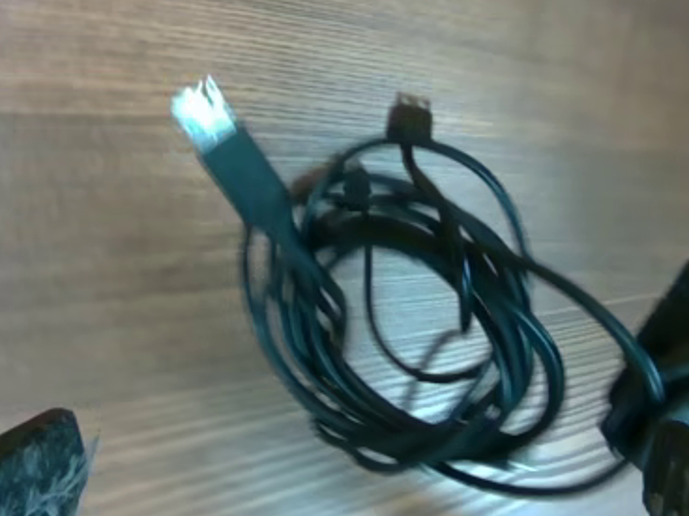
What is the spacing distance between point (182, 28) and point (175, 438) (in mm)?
186

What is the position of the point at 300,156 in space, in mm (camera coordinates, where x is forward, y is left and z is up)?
(301, 21, 51)

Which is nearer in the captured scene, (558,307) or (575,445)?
(558,307)

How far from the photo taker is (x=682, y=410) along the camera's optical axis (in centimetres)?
12.9

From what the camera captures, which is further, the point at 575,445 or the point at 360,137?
the point at 575,445

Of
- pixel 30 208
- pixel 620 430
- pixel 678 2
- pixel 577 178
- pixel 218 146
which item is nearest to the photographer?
pixel 620 430

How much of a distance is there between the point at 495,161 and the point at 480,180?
1.7 centimetres

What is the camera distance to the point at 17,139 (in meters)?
0.236

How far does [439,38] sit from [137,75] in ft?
0.546

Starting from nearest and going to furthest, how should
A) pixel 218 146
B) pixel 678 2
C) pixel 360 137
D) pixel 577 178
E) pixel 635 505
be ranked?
1. pixel 218 146
2. pixel 360 137
3. pixel 577 178
4. pixel 678 2
5. pixel 635 505

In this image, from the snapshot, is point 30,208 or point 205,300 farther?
point 205,300

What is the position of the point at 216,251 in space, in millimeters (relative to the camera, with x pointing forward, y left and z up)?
(287, 59, 3)

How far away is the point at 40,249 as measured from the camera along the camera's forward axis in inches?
9.76

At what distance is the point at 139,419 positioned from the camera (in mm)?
282

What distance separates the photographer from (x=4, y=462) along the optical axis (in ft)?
0.254

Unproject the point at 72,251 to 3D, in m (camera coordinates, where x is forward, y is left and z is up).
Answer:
(0.254, 0.111, 0.003)

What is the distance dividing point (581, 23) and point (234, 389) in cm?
32.0

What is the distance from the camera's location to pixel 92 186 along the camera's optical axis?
9.97 inches

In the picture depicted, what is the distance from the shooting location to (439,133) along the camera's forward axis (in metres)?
0.344

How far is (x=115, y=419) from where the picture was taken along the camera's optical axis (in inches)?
10.85

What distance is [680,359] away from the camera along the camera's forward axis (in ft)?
0.470

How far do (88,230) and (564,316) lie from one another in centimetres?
32.4

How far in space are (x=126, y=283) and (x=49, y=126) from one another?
71mm
